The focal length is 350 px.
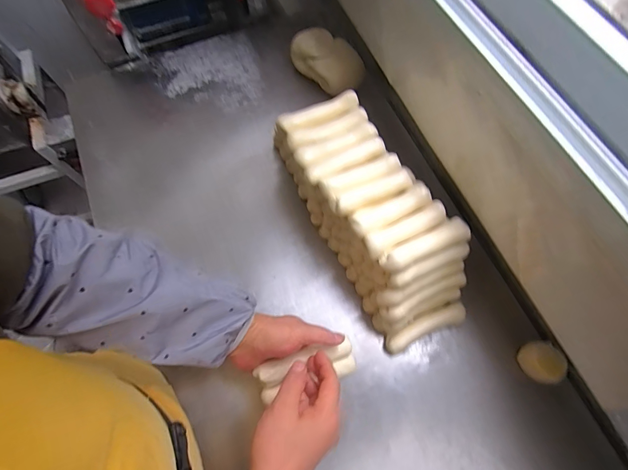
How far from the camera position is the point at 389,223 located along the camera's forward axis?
0.462m

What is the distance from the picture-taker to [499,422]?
514mm

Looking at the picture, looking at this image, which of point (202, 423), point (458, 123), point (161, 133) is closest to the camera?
point (458, 123)

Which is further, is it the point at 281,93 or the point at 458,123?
the point at 281,93

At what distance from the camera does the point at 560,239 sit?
51.1 centimetres

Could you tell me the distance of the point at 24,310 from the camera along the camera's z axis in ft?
0.973

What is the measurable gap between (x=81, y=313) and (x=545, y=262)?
0.588 meters

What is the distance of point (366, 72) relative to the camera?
72.1 centimetres

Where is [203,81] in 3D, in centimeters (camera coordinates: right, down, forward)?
(-23.2, -32.3, 72.9)

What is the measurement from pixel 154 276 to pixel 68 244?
0.080m

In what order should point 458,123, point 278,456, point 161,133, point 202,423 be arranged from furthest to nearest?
point 161,133 → point 202,423 → point 458,123 → point 278,456

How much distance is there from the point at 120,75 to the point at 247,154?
337mm

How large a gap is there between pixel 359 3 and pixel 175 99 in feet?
1.326

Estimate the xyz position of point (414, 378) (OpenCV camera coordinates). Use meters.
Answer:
(0.149, 0.213, 0.517)

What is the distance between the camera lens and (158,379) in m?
0.481

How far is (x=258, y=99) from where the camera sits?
71.3 cm

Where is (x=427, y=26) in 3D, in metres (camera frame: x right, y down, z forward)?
(0.149, -0.276, 0.460)

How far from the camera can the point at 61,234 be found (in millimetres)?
303

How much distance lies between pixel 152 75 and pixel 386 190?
0.570 meters

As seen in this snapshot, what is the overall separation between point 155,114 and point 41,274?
1.621 feet

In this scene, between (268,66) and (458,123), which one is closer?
(458,123)

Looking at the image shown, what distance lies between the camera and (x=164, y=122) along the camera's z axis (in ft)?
2.266

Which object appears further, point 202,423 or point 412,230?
point 202,423
